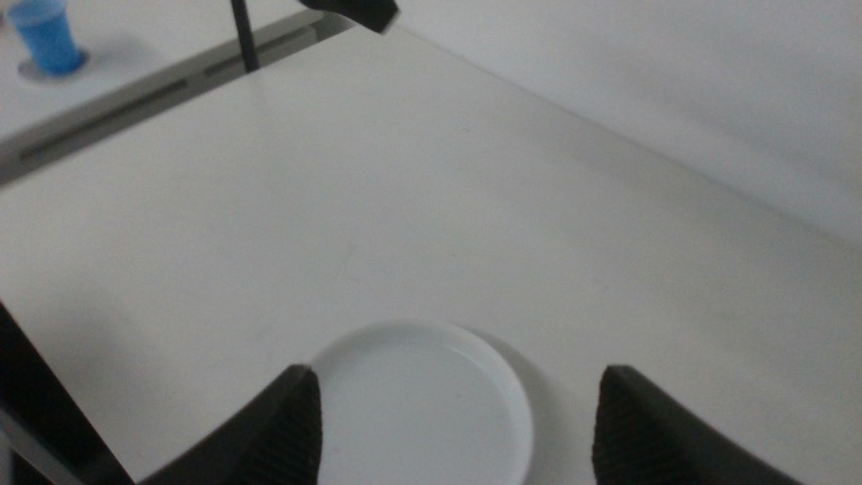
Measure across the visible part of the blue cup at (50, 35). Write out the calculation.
True size ≈ 5.7 cm
Opposite edges: (26, 44), (69, 29)
Apparent size = √((69 - 26)² + (44 - 29)²) = 46 px
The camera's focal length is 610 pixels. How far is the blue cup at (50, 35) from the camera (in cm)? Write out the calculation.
Distance = focal length × true size / apparent size = 610 × 5.7 / 46 = 75.6 cm
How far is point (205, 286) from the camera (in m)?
0.58
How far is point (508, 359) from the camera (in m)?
0.51
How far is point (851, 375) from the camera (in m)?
0.49
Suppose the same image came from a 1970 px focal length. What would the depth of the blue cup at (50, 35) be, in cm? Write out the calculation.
Distance = focal length × true size / apparent size = 1970 × 5.7 / 46 = 244.1 cm
